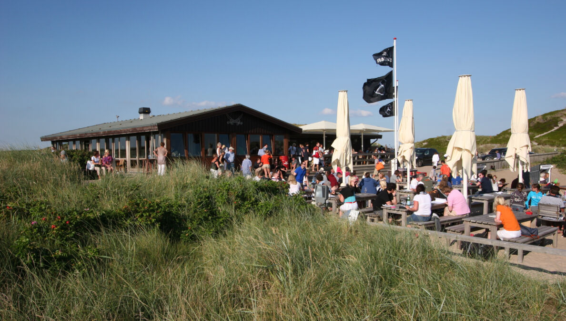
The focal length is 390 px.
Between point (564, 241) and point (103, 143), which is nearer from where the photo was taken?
point (564, 241)

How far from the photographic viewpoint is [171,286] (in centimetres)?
461

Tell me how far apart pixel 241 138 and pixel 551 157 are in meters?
25.7

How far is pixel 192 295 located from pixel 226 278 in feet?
1.46

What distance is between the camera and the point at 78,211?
5816 millimetres

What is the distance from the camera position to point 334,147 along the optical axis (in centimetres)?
1155

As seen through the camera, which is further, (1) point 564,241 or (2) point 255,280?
(1) point 564,241

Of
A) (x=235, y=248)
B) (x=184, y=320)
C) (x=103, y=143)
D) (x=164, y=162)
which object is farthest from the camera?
(x=103, y=143)

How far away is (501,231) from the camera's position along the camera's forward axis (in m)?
6.51

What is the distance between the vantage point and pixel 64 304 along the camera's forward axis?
4117mm

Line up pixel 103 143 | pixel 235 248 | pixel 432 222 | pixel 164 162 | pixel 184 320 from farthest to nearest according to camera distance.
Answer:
1. pixel 103 143
2. pixel 164 162
3. pixel 432 222
4. pixel 235 248
5. pixel 184 320

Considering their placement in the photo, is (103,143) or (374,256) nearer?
(374,256)

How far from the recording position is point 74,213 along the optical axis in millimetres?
5594

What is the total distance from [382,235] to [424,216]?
113 inches

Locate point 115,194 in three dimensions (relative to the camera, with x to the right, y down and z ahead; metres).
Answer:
(-3.14, 0.64, 7.23)

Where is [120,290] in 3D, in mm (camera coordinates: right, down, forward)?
(-1845, 1474, 4383)

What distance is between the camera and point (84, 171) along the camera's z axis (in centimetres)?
977

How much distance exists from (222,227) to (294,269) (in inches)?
95.5

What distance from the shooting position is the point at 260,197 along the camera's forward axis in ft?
24.9

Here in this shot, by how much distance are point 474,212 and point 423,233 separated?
582 centimetres

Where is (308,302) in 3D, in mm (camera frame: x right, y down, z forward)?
(264, 1438, 3916)

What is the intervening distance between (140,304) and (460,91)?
8.75 meters

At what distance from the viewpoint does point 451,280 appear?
13.3ft
